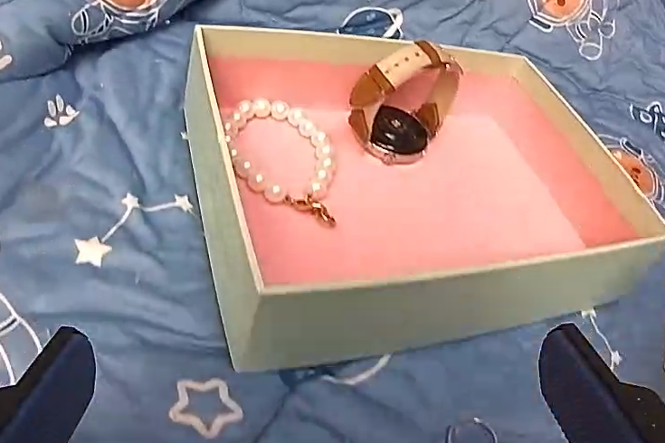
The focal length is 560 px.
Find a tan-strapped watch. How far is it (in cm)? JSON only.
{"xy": [397, 135], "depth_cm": 28.8}
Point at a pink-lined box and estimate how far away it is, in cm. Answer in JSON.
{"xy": [518, 220], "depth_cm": 27.6}
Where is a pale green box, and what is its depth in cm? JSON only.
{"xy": [277, 326], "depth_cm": 16.1}
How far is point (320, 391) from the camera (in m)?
0.183
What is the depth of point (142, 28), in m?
0.294
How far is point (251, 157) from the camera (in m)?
0.259
